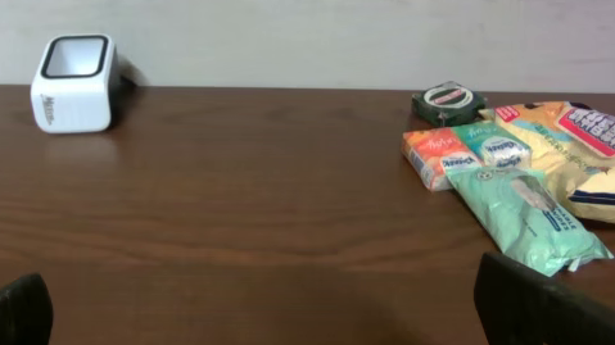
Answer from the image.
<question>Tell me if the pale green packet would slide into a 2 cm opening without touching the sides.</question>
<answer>No</answer>
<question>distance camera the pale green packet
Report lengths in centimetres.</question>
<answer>30.2</answer>
